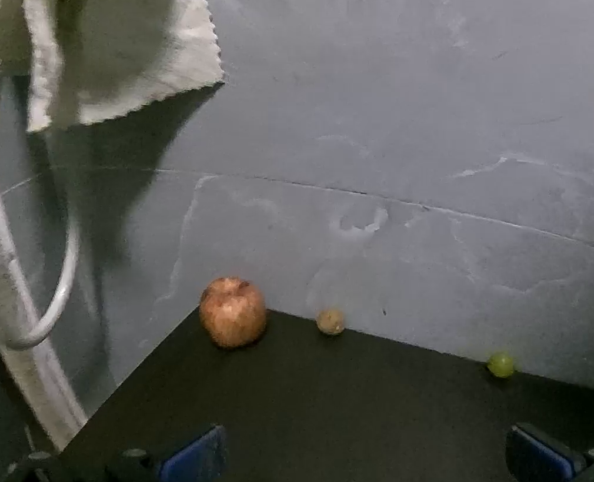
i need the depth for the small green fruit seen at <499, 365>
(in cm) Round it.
Maybe 35 centimetres.
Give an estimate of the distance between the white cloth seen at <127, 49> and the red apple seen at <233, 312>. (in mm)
Around 251 millimetres.
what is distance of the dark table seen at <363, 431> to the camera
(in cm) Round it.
Looks like 31 centimetres.
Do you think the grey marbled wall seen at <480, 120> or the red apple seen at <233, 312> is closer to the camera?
The grey marbled wall, I think.
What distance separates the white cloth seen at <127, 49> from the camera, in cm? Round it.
Looks like 33 centimetres.
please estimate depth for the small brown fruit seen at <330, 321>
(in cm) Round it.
40 centimetres.
